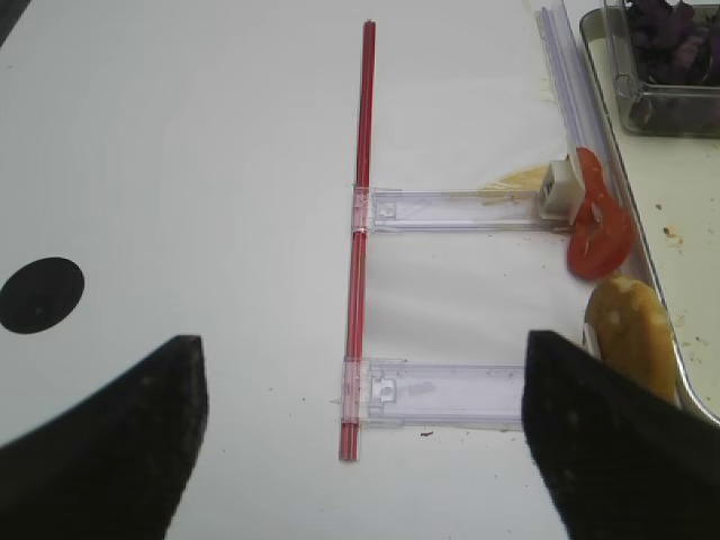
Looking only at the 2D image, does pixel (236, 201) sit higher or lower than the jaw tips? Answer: In the 2D image, pixel (236, 201) appears higher than the jaw tips.
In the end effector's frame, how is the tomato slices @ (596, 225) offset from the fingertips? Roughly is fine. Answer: It's 16 centimetres right, 5 centimetres down and 24 centimetres forward.
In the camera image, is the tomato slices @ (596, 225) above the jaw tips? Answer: Yes.
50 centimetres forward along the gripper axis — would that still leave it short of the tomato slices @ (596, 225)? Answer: no
